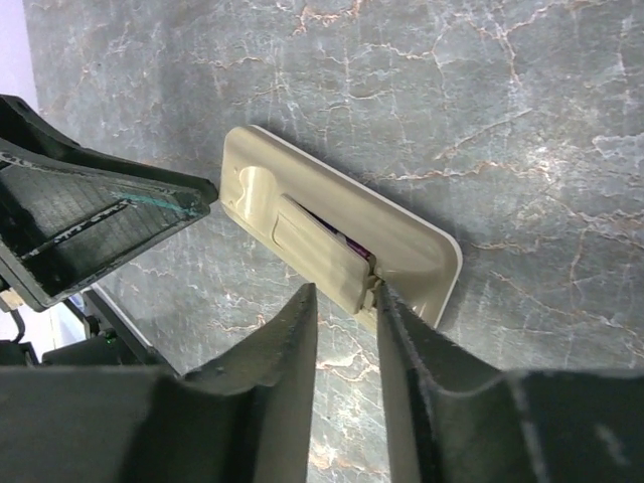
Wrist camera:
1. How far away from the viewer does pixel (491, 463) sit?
~4.0 centimeters
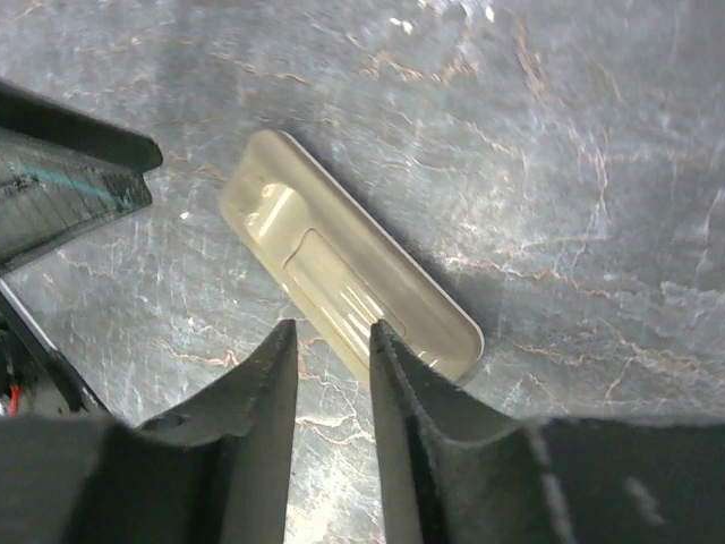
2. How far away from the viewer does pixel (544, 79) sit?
~16.3 centimeters
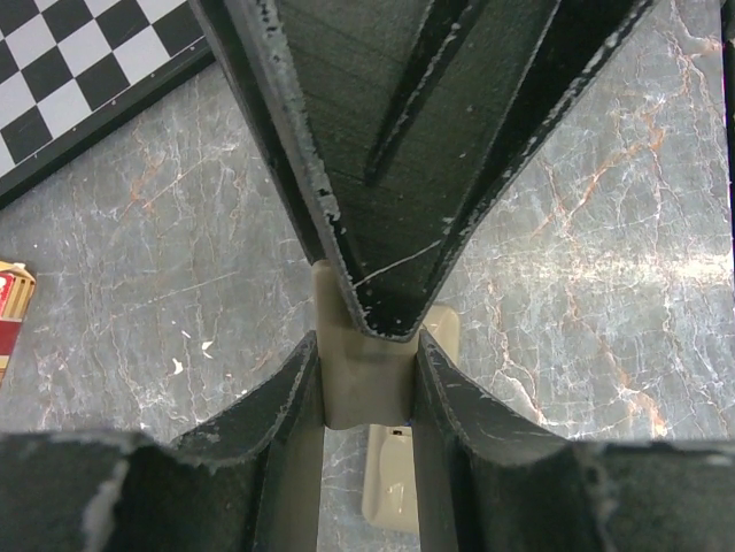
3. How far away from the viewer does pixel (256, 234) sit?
~34.9 centimeters
